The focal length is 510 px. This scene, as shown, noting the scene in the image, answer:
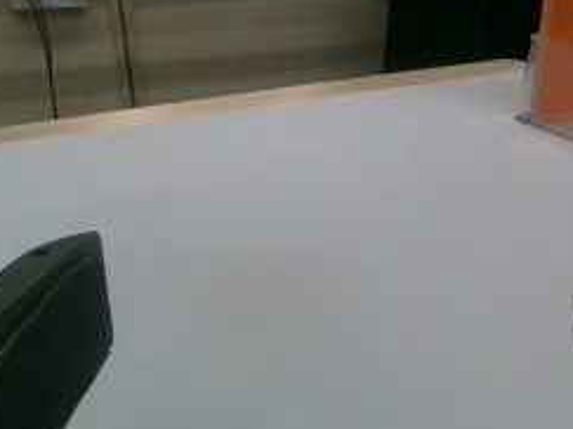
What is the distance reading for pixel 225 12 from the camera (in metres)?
1.565

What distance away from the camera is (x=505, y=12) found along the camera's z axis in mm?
1259

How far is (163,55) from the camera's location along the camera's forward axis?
1.529m

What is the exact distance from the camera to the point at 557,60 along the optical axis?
416 mm

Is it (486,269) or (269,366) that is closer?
(269,366)

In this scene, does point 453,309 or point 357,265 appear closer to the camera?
point 453,309

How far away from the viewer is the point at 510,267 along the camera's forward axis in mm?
266

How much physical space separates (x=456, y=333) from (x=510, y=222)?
0.113m

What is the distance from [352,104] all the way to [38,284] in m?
0.429

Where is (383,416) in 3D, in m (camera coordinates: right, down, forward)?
(0.035, 0.074, 0.186)

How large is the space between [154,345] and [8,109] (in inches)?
54.03

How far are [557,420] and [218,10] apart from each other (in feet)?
5.121

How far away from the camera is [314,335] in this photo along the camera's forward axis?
22.0 cm

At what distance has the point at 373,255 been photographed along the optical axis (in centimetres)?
27.2

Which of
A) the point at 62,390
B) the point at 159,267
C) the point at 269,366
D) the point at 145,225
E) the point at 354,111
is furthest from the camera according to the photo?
the point at 354,111

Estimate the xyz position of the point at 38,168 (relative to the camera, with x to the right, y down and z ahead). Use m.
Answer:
(-0.168, -0.031, 0.349)

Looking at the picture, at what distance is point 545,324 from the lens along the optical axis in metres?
0.229

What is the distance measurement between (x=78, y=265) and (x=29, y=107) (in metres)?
1.483

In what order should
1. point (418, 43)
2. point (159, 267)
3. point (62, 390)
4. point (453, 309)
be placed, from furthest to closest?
point (418, 43)
point (159, 267)
point (453, 309)
point (62, 390)

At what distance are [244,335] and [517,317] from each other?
0.126m

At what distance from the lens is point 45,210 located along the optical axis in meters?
0.303

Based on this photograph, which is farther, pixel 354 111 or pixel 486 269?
pixel 354 111

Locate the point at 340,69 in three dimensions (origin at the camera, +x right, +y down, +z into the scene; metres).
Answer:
(0.202, -0.536, 1.899)
